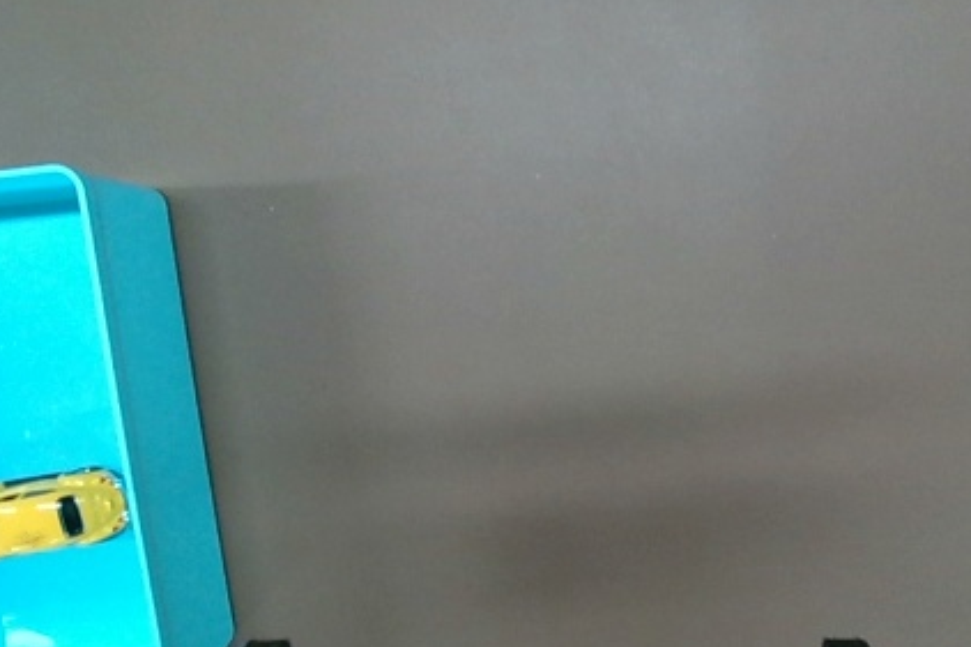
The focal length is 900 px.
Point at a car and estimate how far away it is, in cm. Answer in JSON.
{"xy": [33, 519], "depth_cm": 54.7}
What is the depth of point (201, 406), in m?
0.571
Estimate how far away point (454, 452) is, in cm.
57.3
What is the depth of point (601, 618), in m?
0.586
